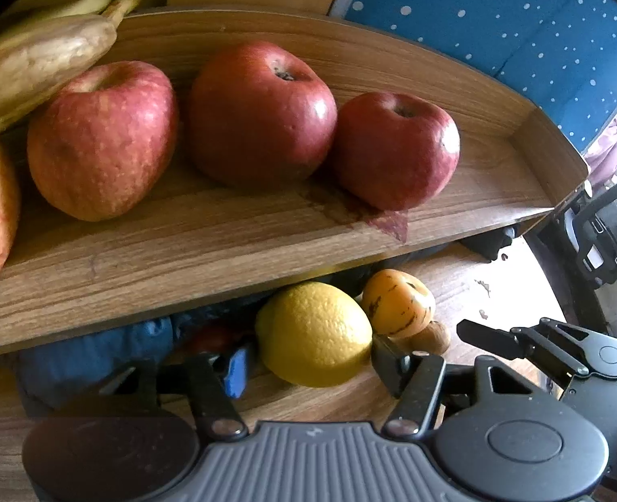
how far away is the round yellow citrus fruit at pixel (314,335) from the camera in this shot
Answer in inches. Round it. 5 inches
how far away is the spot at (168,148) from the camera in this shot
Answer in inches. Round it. 4 inches
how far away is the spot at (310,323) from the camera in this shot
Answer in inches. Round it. 5 inches
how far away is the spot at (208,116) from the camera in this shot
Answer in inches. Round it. 4 inches
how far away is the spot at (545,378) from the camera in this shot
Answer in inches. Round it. 8 inches
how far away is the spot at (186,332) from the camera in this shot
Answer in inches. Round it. 5 inches
